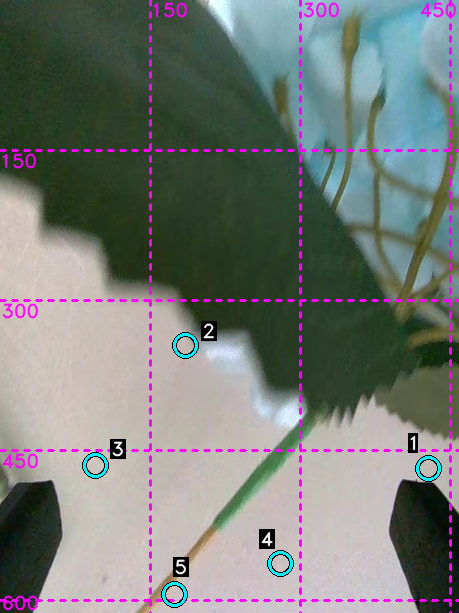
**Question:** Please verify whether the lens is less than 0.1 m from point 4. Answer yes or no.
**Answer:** no

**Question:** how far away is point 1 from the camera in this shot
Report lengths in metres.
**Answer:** 0.148

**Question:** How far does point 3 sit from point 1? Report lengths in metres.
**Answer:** 0.128

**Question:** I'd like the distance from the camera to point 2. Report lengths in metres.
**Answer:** 0.136

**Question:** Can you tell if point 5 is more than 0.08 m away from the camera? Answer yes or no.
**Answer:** yes

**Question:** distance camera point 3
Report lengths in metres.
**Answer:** 0.131

